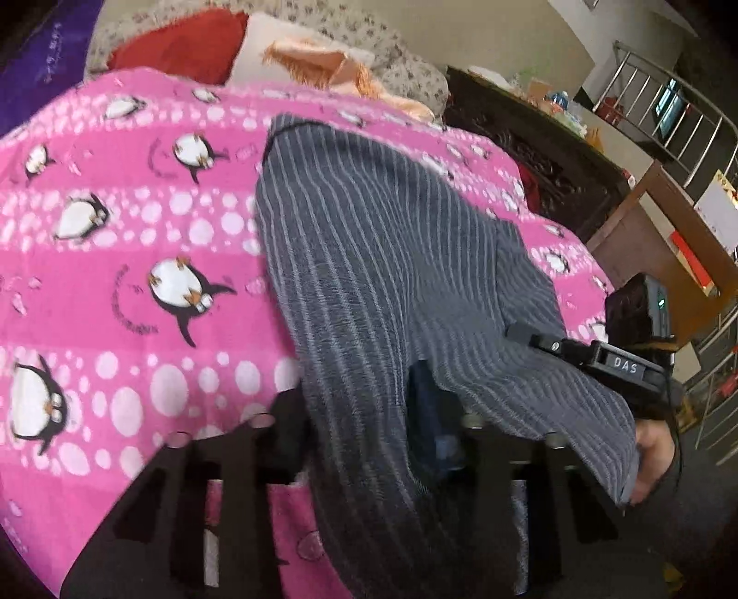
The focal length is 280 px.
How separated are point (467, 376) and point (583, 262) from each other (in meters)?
0.43

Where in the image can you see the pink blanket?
[116, 277]

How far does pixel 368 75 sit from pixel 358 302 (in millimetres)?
737

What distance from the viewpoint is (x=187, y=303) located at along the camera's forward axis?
0.429 ft

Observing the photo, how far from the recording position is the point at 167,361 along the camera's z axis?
0.11 metres

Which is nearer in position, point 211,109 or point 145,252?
point 145,252

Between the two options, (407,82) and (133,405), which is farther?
(407,82)

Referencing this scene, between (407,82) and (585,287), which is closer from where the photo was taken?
(585,287)

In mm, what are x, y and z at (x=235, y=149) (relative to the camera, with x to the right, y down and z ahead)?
(-115, -134, 206)

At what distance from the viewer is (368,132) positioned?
0.31 metres

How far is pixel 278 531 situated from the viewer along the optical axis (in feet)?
0.28

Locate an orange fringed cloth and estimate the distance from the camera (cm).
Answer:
(318,65), 50.9 cm

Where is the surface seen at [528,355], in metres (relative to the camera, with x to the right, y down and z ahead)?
(0.114, 0.038, 0.172)

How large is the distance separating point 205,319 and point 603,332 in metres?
0.46

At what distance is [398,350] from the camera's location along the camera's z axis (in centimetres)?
12.0

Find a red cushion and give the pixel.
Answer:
[185,46]

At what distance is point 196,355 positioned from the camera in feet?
0.38

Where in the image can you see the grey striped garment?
(369, 258)

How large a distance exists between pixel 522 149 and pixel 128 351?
1.12 meters

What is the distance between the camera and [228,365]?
0.12 m

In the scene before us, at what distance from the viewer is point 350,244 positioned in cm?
13.8
